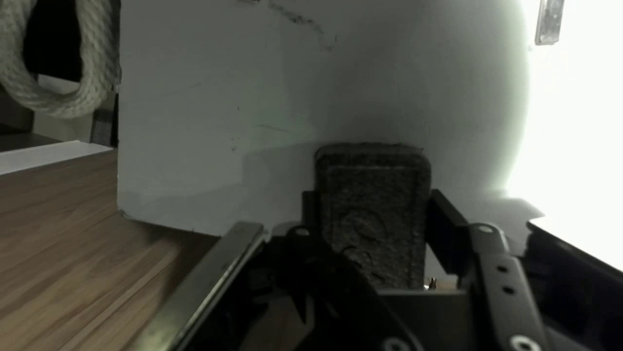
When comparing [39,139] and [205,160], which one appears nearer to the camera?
[205,160]

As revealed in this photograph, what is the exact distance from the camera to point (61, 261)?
0.579 m

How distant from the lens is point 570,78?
0.558 feet

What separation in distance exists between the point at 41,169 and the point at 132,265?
0.508 metres

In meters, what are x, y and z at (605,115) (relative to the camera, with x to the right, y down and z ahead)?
(0.141, -0.029, 0.172)

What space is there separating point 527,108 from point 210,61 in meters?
0.164

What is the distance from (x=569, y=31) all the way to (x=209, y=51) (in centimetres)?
17.6

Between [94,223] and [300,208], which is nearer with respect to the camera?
[300,208]

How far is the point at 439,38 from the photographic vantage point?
0.173m

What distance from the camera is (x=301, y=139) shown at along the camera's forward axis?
7.61 inches

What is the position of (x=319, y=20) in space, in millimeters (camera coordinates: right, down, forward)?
(4, -77, 179)

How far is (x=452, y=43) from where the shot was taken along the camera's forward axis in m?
0.173

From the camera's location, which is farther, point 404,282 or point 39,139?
point 39,139

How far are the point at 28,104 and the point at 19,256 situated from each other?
0.453 meters

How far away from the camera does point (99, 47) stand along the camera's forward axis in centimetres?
21.0

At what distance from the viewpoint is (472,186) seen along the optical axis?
18.7cm

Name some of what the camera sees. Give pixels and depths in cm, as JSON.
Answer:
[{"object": "dark grey rectangular block", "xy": [374, 217], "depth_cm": 15.5}]

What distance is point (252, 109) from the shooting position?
194 mm
